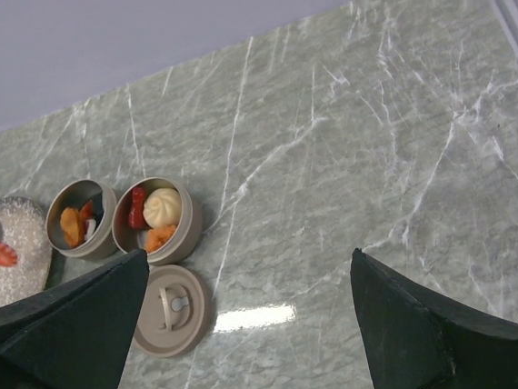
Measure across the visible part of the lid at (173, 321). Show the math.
Actual span ≈ 10.9 cm
Endpoints: (164, 356), (187, 269)
Apparent span = sqrt((187 - 164)^2 + (356 - 269)^2) = 90 px
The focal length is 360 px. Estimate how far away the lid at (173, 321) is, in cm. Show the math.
Distance = focal length * actual span / apparent span = 360 * 10.9 / 90 = 43.6 cm
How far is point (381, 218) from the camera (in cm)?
41.9
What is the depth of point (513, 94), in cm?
41.6
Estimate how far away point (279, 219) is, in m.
0.46
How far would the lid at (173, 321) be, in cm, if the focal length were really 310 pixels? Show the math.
Distance = focal length * actual span / apparent span = 310 * 10.9 / 90 = 37.5 cm
